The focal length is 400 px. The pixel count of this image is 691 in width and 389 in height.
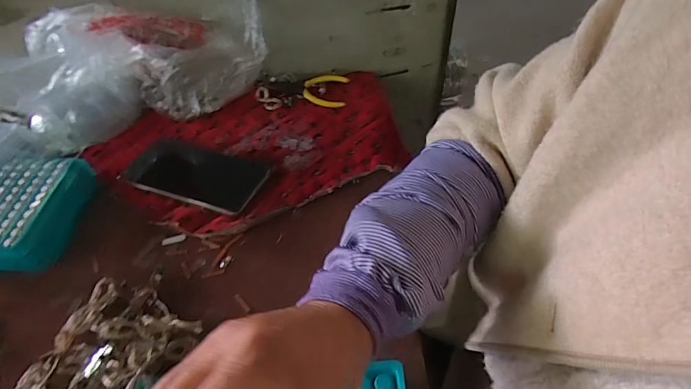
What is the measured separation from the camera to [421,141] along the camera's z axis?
0.681 metres

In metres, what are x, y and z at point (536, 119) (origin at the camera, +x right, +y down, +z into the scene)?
(0.136, -0.054, 0.282)

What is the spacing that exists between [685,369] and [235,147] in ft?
1.513

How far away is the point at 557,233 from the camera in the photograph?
0.917 ft

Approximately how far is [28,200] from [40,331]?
0.467 feet

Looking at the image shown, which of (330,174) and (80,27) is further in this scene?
(80,27)

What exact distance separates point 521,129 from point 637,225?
0.113 meters

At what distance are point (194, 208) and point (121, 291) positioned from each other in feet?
0.346

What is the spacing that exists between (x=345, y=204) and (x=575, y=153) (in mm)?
251

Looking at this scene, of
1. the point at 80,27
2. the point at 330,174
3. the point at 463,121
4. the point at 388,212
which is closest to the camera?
the point at 388,212

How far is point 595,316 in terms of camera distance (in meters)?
0.221

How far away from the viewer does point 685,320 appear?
18.7 cm

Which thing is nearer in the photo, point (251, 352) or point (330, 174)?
point (251, 352)

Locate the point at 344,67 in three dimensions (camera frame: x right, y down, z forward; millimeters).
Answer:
(-2, -198, 614)

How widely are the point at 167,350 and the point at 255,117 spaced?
318mm

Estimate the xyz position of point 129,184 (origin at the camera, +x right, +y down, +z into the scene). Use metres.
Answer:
(-0.252, -0.012, 0.462)

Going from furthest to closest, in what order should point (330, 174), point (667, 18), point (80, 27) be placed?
point (80, 27) → point (330, 174) → point (667, 18)

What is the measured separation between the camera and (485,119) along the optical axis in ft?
1.076

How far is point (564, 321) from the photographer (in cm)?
23.8

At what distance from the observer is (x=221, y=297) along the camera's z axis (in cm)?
37.3

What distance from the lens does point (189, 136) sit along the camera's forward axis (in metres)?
0.531

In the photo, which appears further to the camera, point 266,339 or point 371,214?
point 371,214

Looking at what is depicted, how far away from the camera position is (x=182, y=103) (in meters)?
0.538
